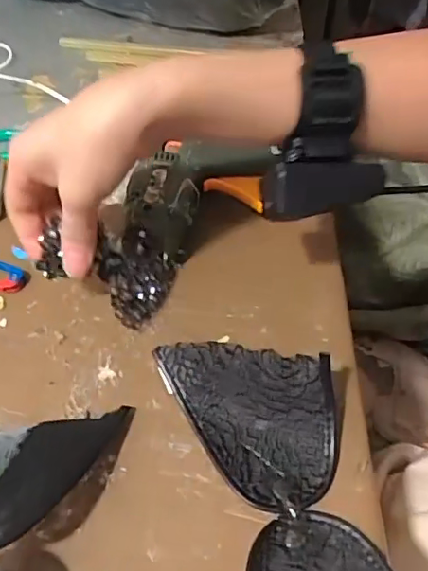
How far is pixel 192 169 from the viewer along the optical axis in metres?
0.442

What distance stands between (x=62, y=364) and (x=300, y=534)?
0.176 m

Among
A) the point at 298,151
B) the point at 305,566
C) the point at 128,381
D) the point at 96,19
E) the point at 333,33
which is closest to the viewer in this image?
the point at 305,566

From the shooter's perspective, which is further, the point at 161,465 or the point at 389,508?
the point at 389,508

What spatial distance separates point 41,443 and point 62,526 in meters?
0.045

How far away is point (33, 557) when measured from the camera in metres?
0.292

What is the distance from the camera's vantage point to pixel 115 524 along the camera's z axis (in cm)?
30.3

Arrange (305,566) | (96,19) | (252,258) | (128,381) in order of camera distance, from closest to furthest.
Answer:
(305,566) < (128,381) < (252,258) < (96,19)

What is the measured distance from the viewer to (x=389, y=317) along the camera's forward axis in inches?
40.39

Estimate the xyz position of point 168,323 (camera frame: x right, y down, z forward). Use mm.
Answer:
(-33, 26, 388)

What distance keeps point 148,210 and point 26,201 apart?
95 mm

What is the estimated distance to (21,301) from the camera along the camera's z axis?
1.310 feet

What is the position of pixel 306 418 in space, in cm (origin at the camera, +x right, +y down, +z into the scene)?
(5.1, 7.4, 32.6)

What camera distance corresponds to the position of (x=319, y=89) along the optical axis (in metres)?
0.298

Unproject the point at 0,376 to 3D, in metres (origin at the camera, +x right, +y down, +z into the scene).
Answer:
(-0.142, 0.060, 0.361)

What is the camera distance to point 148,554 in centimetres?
29.4

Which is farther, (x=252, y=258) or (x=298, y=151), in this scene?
(x=252, y=258)

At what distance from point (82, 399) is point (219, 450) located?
91 millimetres

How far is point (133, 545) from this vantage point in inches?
11.71

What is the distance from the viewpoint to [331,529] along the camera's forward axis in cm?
30.0

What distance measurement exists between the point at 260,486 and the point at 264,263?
16.8 cm

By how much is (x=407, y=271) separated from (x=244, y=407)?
2.554ft
